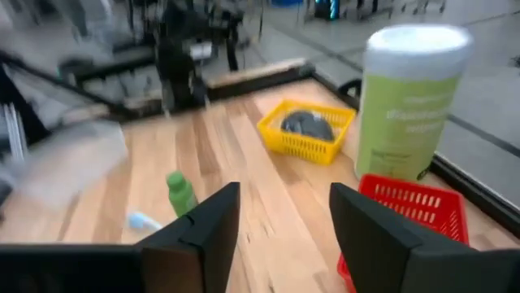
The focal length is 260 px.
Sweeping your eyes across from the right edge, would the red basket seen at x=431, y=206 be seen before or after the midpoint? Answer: before
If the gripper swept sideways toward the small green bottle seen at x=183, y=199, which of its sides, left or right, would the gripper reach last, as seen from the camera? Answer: left
